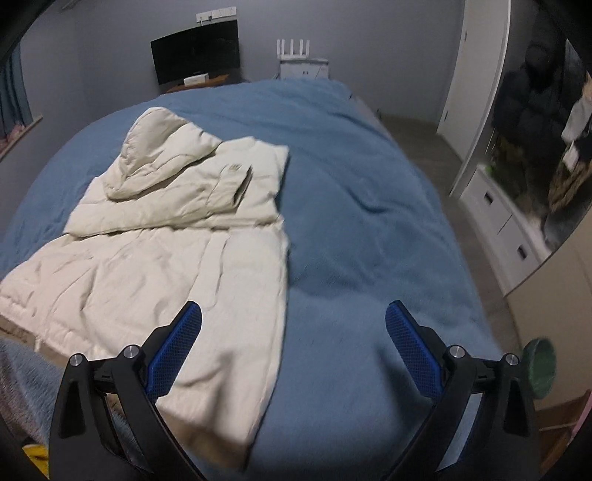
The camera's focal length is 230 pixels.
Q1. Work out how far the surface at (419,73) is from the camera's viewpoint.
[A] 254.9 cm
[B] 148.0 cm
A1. [B]

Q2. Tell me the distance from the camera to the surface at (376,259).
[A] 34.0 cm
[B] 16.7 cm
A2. [A]

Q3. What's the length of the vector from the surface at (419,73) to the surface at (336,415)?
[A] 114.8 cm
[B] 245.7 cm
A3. [B]

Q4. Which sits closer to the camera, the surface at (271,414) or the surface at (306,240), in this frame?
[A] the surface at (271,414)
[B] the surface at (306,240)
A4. [A]

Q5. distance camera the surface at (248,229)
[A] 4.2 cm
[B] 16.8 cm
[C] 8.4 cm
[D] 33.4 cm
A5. [D]

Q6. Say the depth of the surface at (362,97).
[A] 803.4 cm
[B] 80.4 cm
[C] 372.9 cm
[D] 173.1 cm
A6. [D]

